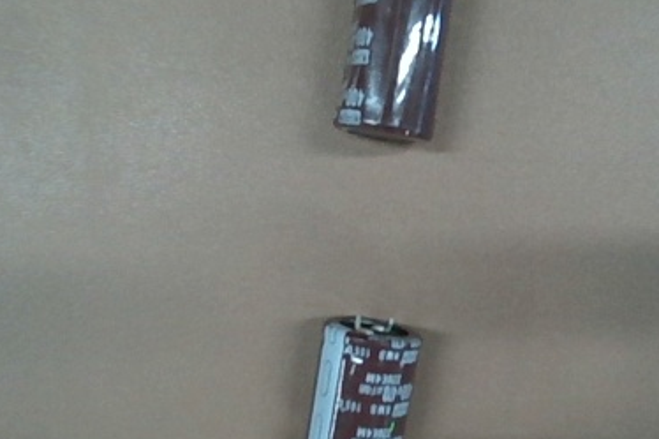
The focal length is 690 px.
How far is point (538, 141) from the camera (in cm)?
21.5
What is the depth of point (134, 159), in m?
0.216
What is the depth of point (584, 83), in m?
0.213
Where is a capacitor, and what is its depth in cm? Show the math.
Location: (370, 355)
Edge pixels: (315, 395), (407, 409)
Size in pixels = √((407 - 315)² + (409 - 395)²) = 93 px
Real size ≈ 2.7 cm
Distance = focal length · real size / size in pixels = 690 · 2.7 / 93 = 20.0 cm
